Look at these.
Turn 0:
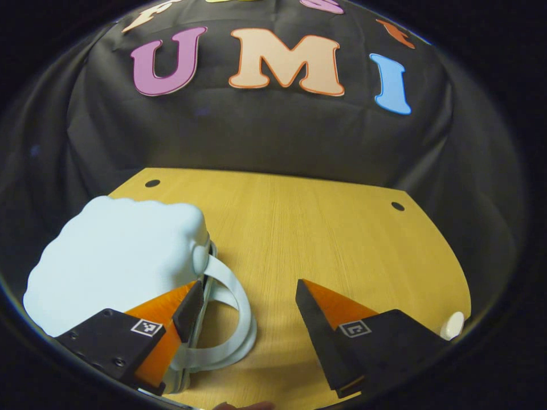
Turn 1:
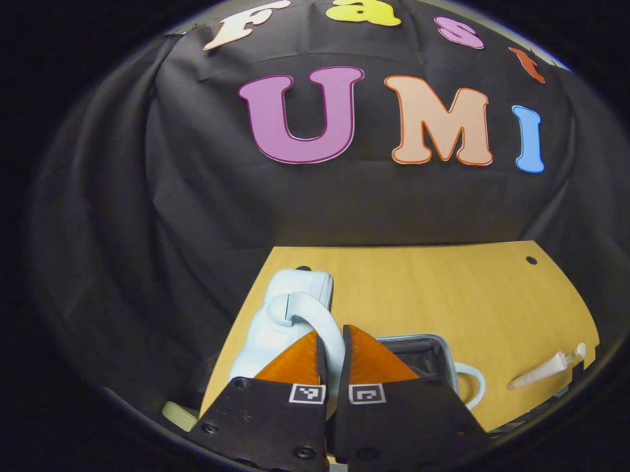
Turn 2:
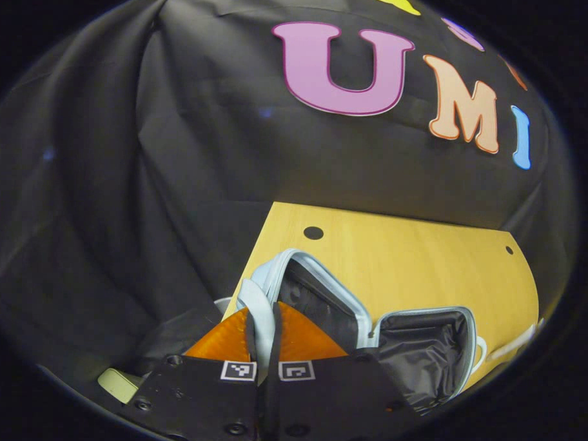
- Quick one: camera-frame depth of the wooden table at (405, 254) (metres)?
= 0.496
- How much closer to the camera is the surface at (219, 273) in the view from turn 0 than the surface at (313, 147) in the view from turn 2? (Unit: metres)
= 0.326
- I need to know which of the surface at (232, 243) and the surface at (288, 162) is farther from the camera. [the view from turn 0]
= surface at (288, 162)
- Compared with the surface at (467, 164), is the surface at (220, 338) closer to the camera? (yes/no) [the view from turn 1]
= no
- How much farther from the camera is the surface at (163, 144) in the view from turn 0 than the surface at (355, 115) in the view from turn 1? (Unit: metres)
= 0.104
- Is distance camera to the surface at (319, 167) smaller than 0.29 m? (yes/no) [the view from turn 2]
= no
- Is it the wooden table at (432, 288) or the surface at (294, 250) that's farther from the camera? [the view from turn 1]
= surface at (294, 250)
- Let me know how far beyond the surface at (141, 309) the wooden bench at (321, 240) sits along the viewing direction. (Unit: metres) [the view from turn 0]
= 0.306
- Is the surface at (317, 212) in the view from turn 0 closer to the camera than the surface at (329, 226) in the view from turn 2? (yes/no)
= yes
